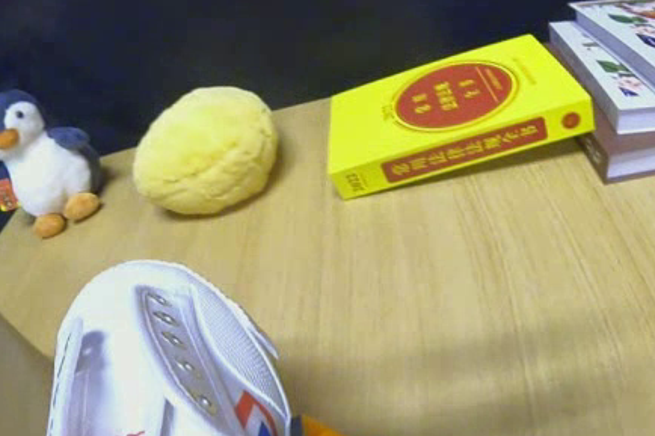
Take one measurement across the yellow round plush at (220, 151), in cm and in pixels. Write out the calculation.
Actual size ≈ 15.0 cm
Edge pixels: (136, 151), (278, 151)
Size in the image = 278 - 136 = 142 px
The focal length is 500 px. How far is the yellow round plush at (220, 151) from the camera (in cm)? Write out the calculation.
Depth = focal length * actual size / size in the image = 500 * 15.0 / 142 = 52.8 cm
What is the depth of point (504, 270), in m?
0.353
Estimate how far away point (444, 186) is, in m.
0.450
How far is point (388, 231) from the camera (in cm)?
43.1
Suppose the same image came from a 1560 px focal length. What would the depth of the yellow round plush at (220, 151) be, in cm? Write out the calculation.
Depth = focal length * actual size / size in the image = 1560 * 15.0 / 142 = 164.8 cm
